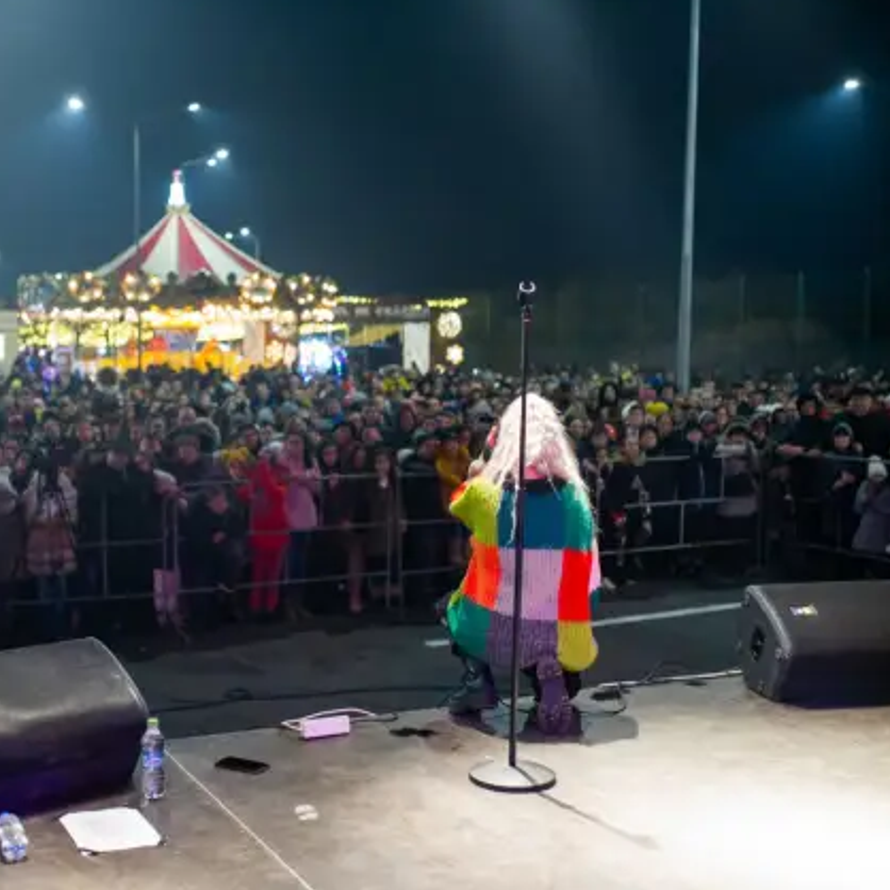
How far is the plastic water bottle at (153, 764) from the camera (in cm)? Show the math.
Edge pixels: (151, 716), (152, 800)
Actual size ≈ 39.4 cm
Size in pixels = √((152 - 151)² + (800 - 716)²) = 84 px
Focal length ≈ 1210 px
Depth = focal length · actual size / size in pixels = 1210 · 39.4 / 84 = 567.5 cm
